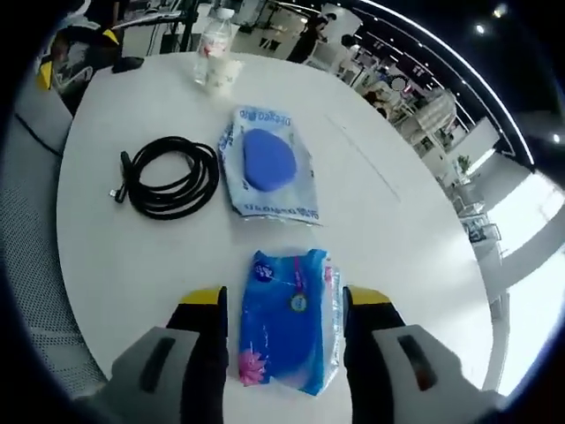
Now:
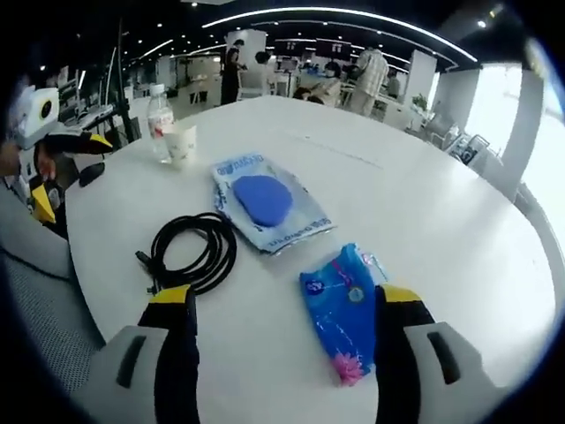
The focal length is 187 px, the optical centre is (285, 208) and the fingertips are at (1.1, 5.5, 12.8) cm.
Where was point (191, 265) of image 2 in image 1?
[162, 186]
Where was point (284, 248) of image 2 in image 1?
[256, 217]
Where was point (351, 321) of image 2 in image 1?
[280, 325]
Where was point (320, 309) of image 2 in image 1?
[255, 297]
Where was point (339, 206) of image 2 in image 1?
[335, 207]
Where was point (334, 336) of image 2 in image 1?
[254, 330]
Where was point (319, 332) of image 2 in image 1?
[242, 319]
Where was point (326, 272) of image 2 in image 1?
[283, 264]
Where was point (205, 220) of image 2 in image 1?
[199, 150]
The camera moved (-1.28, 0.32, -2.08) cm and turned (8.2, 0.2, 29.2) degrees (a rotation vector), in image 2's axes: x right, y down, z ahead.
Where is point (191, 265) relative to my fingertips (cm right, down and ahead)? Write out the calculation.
Same point in image 1: (162, 186)
Lens distortion: too large to triangulate
Estimated depth ≈ 17.5 cm
Right of the camera ≈ -10.0 cm
Down from the camera ≈ 6.1 cm
From the fingertips = (right, down, depth) − fingertips = (-10.0, 6.1, 17.5) − (1.1, 5.5, 12.8) = (-11.1, 0.6, 4.7) cm
Would the fingertips close on that exact spot? no
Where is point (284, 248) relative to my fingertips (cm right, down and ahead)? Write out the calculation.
Same point in image 1: (256, 217)
Lens distortion: small
Corrected for the turn = (256, 217) rotated by (-8.2, -0.2, -29.2) degrees = (270, 257)
Shift in x = 270 − 284 = -14 px
Pixels from centre = 270 − 285 = -15 px
Depth = (focal length × move right − pixels from centre × move ahead) ÷ shift = (187 × (-1.28) − (-15) × (-2.08)) ÷ (-14) = (-239.36 − 31.2) ÷ (-14) = -270.56 ÷ (-14) = 19.3 cm
Right of the camera = (x − centre x) × depth ÷ focal length = (284 − 285) × 19.3 ÷ 187 = -0.1 cm
Down from the camera = (y − centre y) × depth ÷ focal length = (248 − 208) × 19.3 ÷ 187 = 4.1 cm
From the fingertips = (right, down, depth) − fingertips = (-0.1, 4.1, 19.3) − (1.1, 5.5, 12.8) = (-1.2, -1.4, 6.5) cm
Would the fingertips close on that exact spot? no
